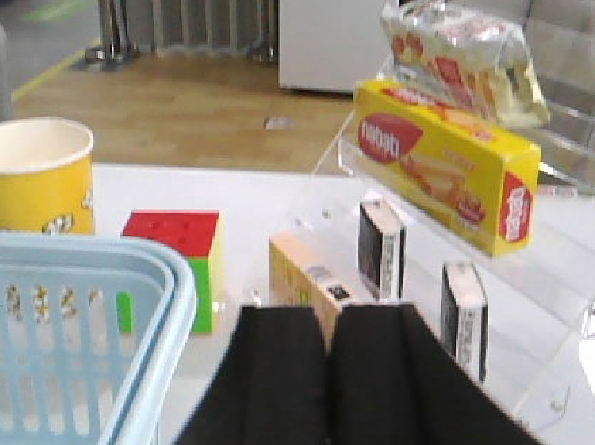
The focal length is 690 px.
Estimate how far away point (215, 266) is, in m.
0.672
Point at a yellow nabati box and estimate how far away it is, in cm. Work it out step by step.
Pixel: (455, 164)
Opposite edges: (422, 209), (466, 112)
Size in the image = √((466 - 422)² + (209 - 112)²) = 107 px
Real size ≈ 9.0 cm
Distance from the camera = focal length × real size / size in the image = 690 × 9.0 / 107 = 58.0 cm
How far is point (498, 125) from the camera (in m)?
0.546
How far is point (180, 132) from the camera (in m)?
3.101
